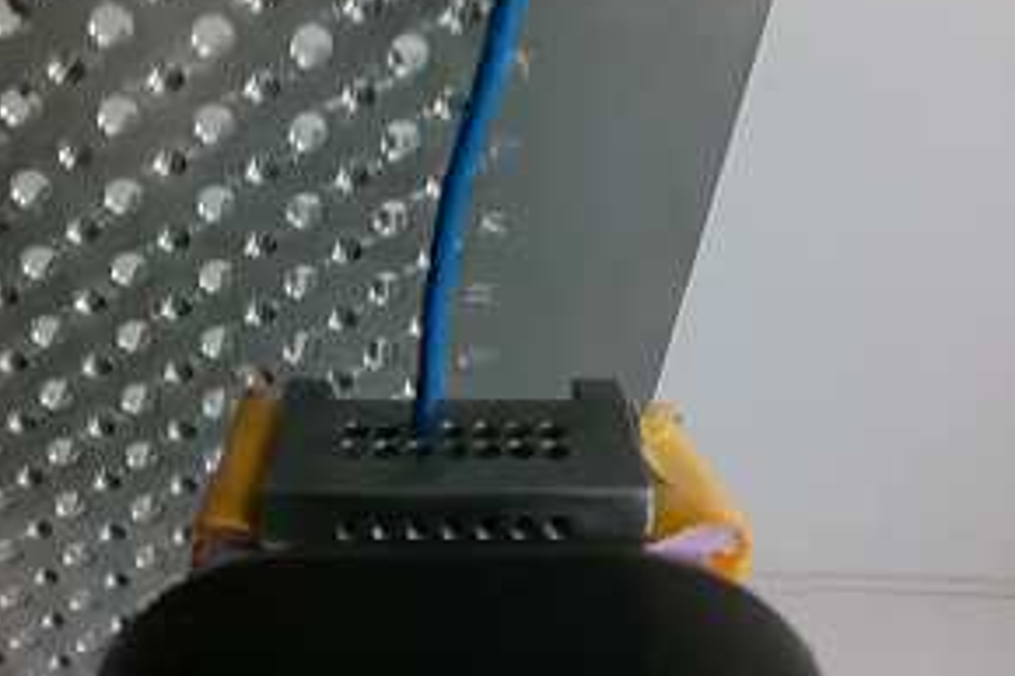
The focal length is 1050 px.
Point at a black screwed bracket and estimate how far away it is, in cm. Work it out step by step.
Position in the image: (526, 478)
Edges: (267, 465), (642, 465)
Size in pixels = 642 − 267 = 375 px
Actual size ≈ 4.0 cm
Distance from the camera = focal length × actual size ÷ size in pixels = 1050 × 4.0 ÷ 375 = 11.2 cm
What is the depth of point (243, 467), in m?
0.119
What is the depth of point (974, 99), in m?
0.234
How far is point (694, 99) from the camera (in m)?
0.225
